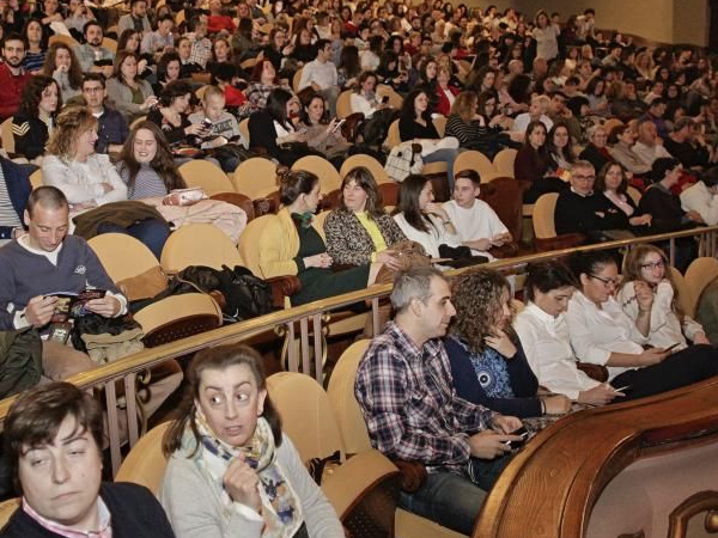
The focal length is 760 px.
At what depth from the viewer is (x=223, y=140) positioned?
519 centimetres

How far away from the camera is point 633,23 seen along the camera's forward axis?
1656 cm

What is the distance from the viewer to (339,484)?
1.94m

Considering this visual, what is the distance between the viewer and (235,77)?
7.15 m

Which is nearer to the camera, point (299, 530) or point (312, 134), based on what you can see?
point (299, 530)

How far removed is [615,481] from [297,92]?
5.99 meters

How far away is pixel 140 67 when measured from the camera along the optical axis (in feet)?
20.2

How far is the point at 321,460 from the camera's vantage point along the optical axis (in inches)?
87.2

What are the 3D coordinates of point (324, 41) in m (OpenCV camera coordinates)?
(-0.37, -2.43, 8.08)

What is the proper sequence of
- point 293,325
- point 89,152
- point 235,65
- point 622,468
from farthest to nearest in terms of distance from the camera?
point 235,65 > point 89,152 > point 293,325 > point 622,468

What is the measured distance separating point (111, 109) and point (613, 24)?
1442 cm

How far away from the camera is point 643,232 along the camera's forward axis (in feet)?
17.9

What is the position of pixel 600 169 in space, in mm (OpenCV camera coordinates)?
(2009, -845, 6671)

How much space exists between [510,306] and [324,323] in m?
0.70

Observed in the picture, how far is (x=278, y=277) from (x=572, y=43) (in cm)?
1082

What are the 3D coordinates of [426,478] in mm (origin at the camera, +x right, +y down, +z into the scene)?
(184, 589, 2185)

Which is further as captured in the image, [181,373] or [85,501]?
[181,373]

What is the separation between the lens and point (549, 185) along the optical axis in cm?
569

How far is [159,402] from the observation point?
103 inches

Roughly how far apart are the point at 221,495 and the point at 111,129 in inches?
143

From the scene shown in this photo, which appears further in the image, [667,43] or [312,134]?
[667,43]

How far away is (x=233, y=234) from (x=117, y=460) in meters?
2.17

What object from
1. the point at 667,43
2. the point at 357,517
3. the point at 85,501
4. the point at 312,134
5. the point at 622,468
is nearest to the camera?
the point at 85,501
